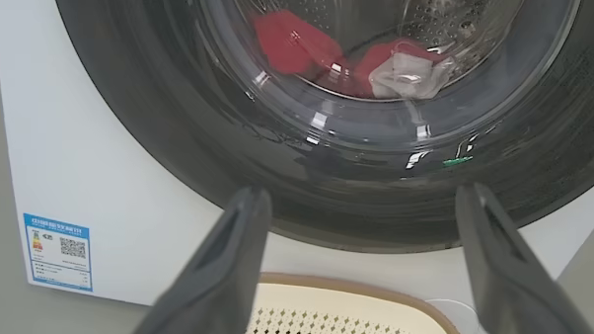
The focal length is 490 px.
spatial distance the white washing machine @ x=72, y=164 to the surface at x=547, y=157:
0.456 metres.
nearer to lens (the white washing machine @ x=72, y=164 / the surface at x=0, y=234):
The white washing machine @ x=72, y=164.
the surface at x=304, y=273 camera depth:
0.589 metres.
the surface at x=445, y=20 to the surface at x=521, y=198 straight line:
0.194 metres.
the surface at x=539, y=31 range from camera:
0.385 metres.
the surface at x=521, y=198 range from camera:
0.413 metres.
viewer distance to the surface at x=547, y=157:
0.393 metres.
range to the surface at x=358, y=46:
0.517 metres.
